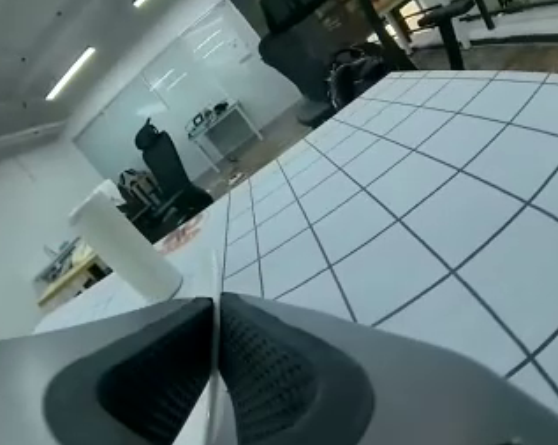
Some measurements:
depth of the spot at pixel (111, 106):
421 cm.
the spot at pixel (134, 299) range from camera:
41 cm.
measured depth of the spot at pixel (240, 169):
372 cm.
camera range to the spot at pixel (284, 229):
32 cm.
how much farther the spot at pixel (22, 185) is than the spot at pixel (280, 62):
215 cm.
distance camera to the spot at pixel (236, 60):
421 cm.
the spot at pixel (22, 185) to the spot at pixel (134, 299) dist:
483 cm.
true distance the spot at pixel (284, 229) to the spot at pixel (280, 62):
92 cm.
